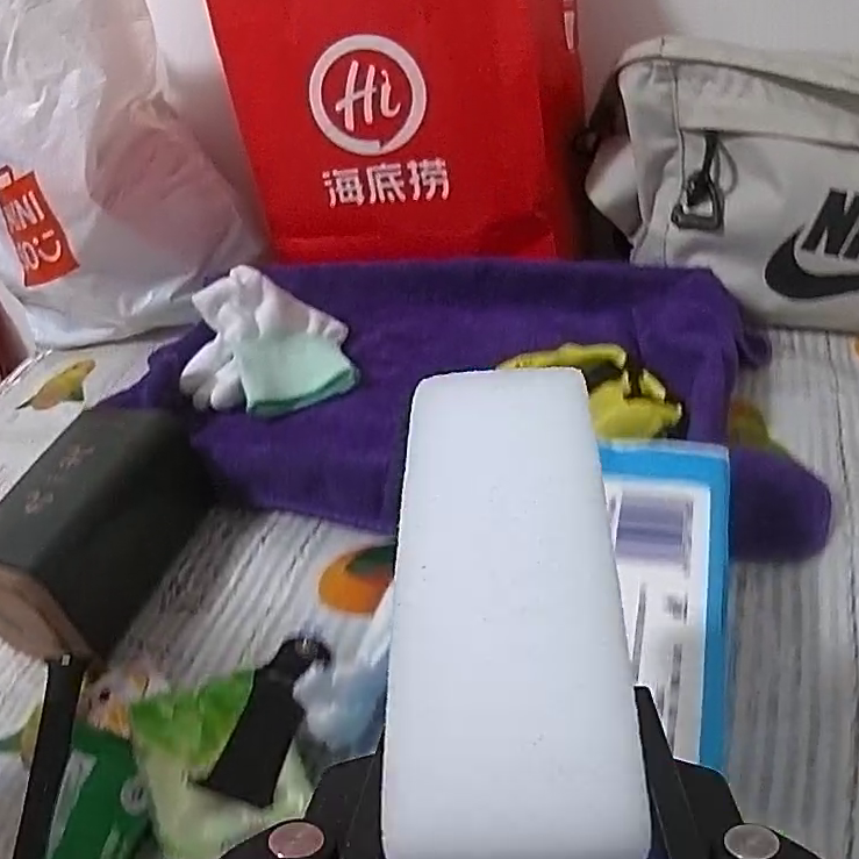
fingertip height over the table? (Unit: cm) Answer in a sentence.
The tips are 11.0 cm up.

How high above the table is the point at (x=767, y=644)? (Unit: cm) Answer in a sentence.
It's 0.0 cm up.

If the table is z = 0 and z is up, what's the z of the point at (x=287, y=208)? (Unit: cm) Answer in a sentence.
Its height is 7.9 cm.

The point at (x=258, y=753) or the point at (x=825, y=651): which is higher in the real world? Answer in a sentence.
It's the point at (x=258, y=753).

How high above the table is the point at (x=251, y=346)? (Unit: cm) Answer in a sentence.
It's 3.5 cm up.

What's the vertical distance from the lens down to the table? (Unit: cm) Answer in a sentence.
The camera is at 22.6 cm.

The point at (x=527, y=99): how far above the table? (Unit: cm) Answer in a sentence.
It's 14.5 cm up.

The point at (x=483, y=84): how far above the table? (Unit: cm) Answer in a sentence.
Its height is 15.7 cm.

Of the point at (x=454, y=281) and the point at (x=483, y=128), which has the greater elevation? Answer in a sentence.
It's the point at (x=483, y=128).

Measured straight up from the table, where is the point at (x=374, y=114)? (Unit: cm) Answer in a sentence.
It's 14.4 cm up.

